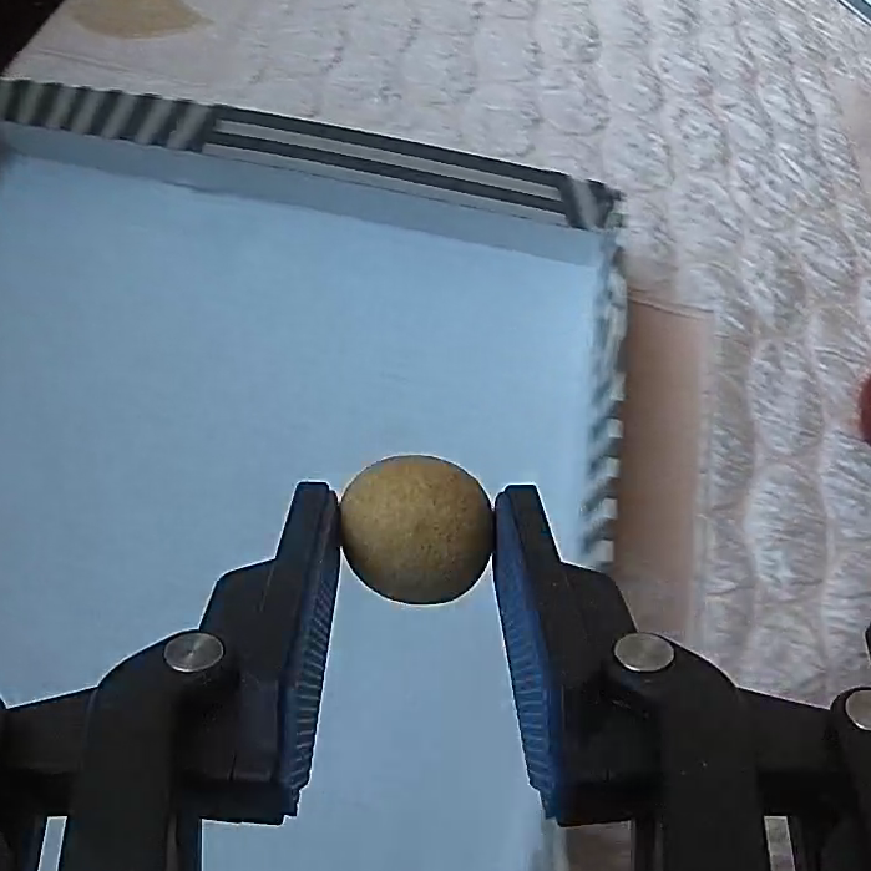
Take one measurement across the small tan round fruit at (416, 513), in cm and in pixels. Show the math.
Real size ≈ 2.4 cm
Endpoints: (416, 455), (416, 606)
Apparent size = 606 - 455 = 151 px
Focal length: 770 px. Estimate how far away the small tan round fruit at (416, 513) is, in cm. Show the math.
Distance = focal length * real size / apparent size = 770 * 2.4 / 151 = 12.2 cm
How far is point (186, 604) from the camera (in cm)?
17.8
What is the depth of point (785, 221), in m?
0.277
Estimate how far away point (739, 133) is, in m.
0.301
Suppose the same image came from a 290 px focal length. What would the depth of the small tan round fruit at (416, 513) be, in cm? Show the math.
Distance = focal length * real size / apparent size = 290 * 2.4 / 151 = 4.6 cm
